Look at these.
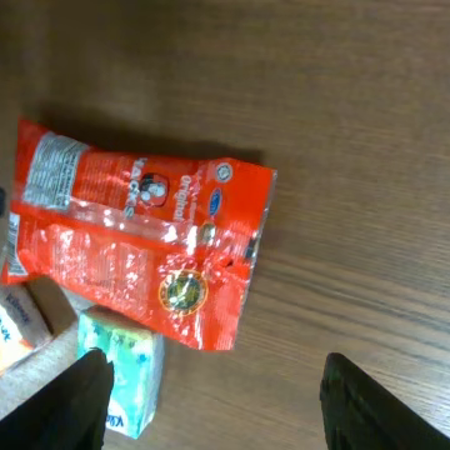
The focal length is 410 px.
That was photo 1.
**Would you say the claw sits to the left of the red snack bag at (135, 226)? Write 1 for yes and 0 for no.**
0

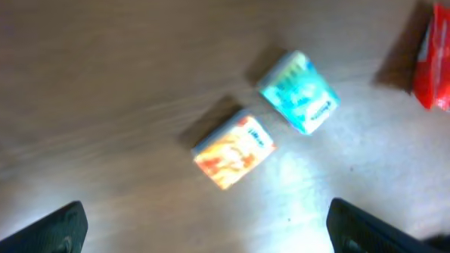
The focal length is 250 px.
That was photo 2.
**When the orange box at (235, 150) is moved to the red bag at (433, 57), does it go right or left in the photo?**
Right

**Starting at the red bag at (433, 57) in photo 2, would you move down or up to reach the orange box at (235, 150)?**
Down

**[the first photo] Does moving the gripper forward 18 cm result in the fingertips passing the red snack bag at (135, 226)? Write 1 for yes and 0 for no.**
1

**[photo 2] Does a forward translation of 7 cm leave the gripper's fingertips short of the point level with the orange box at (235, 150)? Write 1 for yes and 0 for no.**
1

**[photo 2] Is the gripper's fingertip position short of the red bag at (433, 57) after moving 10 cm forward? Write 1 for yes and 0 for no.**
1

